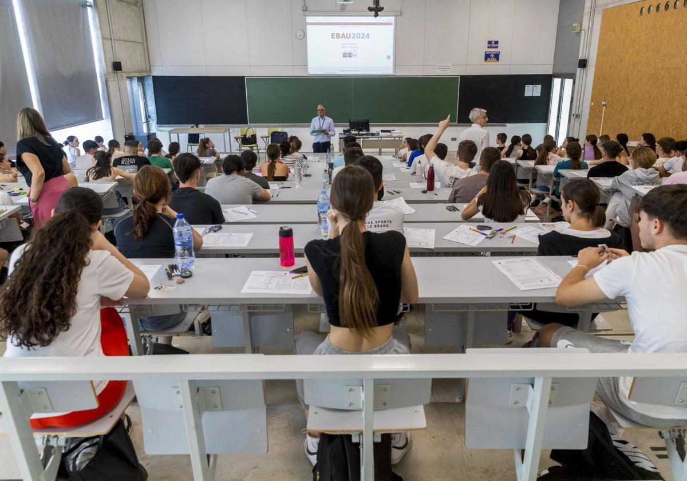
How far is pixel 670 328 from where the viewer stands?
170cm

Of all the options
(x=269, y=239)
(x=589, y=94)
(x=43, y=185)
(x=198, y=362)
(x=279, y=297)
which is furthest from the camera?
(x=589, y=94)

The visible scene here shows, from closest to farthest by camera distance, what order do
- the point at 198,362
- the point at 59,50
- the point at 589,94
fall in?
the point at 198,362 → the point at 59,50 → the point at 589,94

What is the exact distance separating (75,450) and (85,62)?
29.7 ft

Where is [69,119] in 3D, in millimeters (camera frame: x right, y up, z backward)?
(-4870, 2152, -8430)

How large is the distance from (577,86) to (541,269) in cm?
951

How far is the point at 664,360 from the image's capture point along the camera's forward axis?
4.23 ft

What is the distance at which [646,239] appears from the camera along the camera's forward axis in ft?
6.58

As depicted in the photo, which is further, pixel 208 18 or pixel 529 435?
pixel 208 18

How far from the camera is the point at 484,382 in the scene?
4.66 feet

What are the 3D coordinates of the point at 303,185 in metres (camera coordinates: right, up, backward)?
(-0.48, 0.65, -5.62)

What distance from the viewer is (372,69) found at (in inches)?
458

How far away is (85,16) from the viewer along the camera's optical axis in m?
8.95

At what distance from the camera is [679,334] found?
1688 mm

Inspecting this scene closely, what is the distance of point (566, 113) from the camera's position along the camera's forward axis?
442 inches

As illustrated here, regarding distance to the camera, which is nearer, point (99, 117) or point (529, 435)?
point (529, 435)

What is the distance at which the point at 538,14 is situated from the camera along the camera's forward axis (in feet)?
37.5

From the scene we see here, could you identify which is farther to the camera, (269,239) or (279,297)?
(269,239)

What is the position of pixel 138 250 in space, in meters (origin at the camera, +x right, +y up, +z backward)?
(-1.25, -0.06, -2.90)

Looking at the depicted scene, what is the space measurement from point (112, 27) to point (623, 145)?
9799mm

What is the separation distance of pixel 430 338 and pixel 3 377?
2116 mm

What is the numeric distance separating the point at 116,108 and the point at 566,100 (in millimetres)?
10161

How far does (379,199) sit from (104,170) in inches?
147
